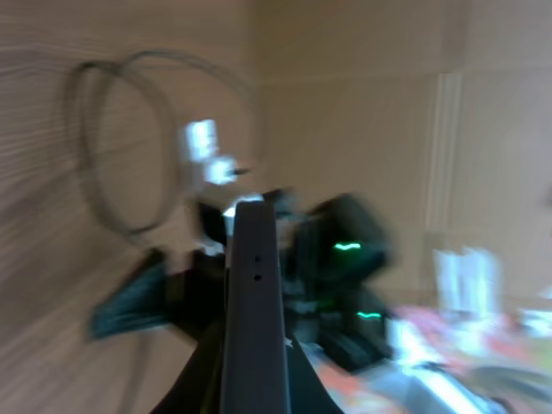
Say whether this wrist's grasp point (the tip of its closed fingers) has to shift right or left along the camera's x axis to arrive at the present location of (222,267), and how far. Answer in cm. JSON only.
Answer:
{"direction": "left", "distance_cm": 3.6}

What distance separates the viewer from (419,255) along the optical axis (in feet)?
3.224

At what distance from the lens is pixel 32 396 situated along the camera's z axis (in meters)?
0.312

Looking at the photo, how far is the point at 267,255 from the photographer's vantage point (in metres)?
0.091

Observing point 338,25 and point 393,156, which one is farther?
point 393,156

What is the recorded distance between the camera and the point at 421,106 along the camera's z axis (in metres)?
0.847

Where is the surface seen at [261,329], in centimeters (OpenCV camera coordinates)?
(-0.3, 2.5, 7.5)

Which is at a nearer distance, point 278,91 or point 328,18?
point 328,18

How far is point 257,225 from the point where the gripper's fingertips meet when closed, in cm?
2.9

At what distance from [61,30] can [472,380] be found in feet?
4.158

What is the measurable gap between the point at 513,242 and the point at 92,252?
0.932m

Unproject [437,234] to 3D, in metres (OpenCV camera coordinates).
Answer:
(0.400, 0.067, 0.949)

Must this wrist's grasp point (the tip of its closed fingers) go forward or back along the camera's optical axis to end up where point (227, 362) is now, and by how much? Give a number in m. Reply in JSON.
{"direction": "back", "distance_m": 0.026}

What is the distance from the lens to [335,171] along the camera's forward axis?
94.7 cm

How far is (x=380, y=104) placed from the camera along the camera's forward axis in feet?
2.837

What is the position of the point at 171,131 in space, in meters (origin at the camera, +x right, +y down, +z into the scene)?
(-0.152, -0.109, 0.536)

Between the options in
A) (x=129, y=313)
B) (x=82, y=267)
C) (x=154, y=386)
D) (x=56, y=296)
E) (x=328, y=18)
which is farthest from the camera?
(x=328, y=18)

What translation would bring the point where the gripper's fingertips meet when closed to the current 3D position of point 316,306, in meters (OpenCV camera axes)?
(0.042, 0.054, 0.237)

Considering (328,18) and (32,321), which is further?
(328,18)

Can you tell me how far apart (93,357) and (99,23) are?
13.96 inches

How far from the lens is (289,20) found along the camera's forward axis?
0.845 metres

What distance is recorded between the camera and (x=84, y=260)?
37.0 centimetres

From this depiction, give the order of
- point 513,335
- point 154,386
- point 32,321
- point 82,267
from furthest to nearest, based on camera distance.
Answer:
1. point 513,335
2. point 154,386
3. point 82,267
4. point 32,321

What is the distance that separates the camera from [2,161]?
28.1cm

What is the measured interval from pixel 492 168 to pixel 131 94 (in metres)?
0.788

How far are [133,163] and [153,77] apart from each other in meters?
0.125

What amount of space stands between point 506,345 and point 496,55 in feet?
2.448
